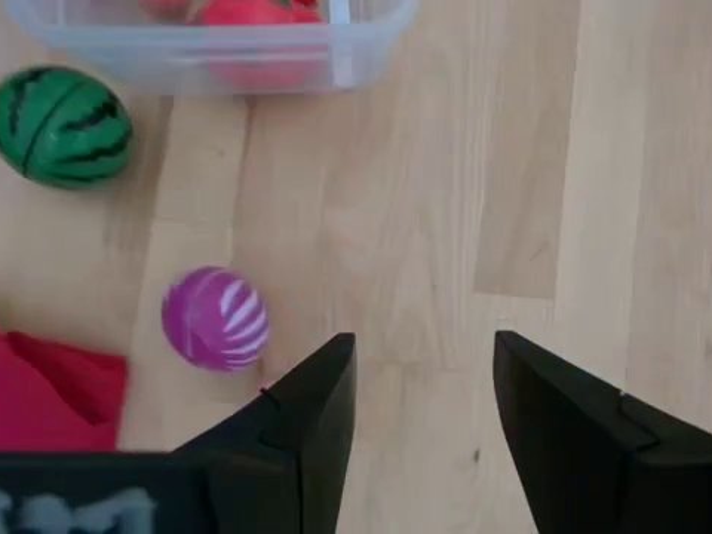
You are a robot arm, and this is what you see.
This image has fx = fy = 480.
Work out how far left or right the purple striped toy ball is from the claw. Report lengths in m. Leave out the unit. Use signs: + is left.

0.086

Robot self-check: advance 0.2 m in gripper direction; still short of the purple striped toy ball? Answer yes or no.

No

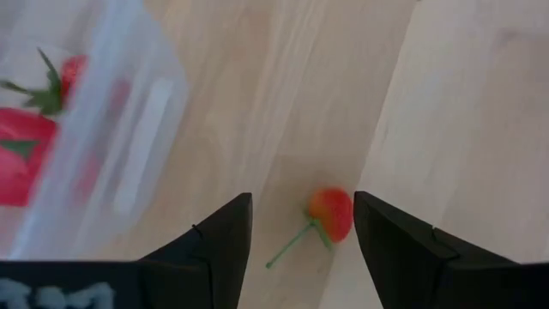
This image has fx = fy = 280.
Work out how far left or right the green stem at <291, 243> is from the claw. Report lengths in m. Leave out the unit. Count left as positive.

0.002

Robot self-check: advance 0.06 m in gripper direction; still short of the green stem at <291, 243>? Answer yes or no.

No

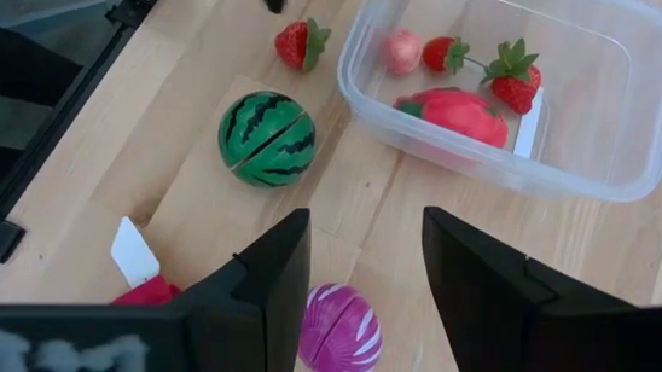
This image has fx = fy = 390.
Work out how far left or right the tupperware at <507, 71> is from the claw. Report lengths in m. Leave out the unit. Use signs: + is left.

-0.114

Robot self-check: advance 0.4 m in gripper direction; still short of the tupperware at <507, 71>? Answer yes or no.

No

